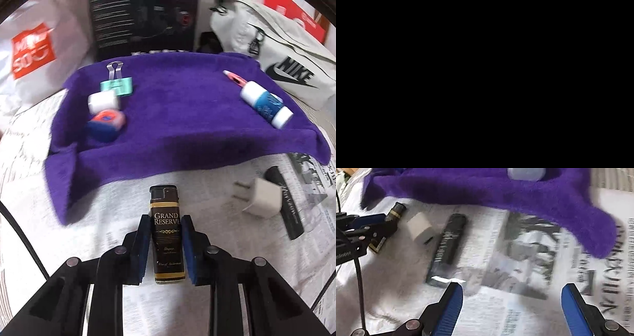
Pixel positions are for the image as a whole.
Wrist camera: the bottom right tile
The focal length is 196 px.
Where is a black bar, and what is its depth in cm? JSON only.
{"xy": [448, 243], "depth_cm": 18.6}
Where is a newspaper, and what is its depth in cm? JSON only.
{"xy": [619, 274], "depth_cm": 14.5}
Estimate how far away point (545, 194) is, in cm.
16.2
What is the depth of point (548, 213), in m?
0.177
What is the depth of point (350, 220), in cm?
19.3
